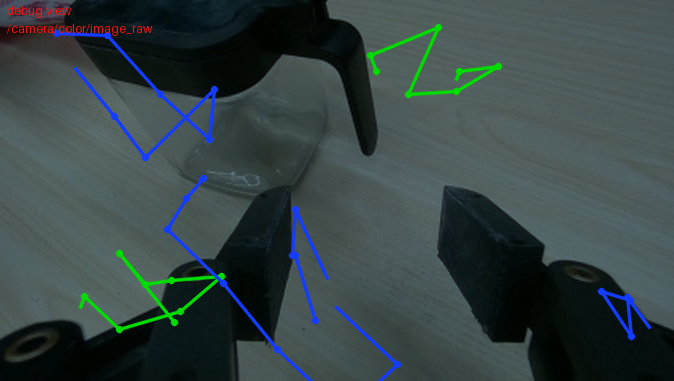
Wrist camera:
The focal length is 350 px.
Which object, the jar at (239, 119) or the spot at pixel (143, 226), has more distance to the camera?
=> The jar at (239, 119).
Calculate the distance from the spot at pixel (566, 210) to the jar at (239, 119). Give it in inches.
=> 7.1 inches.
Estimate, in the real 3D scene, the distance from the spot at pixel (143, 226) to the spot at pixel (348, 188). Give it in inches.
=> 4.1 inches.
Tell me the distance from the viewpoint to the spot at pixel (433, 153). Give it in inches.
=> 7.1 inches.
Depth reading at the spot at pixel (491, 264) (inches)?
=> 2.9 inches.
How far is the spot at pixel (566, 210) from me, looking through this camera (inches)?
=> 6.1 inches.
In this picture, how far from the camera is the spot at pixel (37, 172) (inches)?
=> 7.9 inches.
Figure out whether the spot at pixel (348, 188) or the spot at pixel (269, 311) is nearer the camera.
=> The spot at pixel (269, 311).
